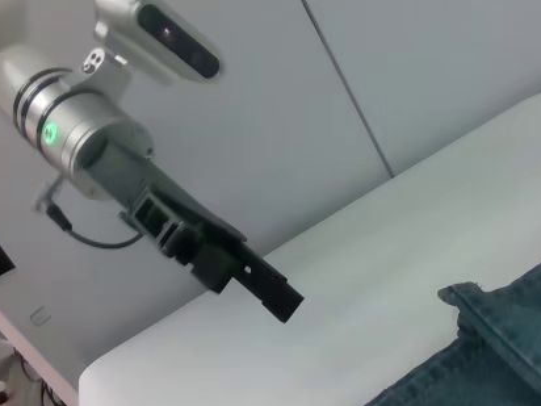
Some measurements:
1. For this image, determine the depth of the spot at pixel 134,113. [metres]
It's about 0.805 m away.
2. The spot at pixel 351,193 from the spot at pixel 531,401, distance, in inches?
Around 18.5 in, point to point.
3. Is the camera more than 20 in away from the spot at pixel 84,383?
Yes
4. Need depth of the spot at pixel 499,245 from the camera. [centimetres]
It's 60.7 cm away.
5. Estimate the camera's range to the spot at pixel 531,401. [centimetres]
Roughly 42.5 cm.
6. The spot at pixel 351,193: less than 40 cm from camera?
No
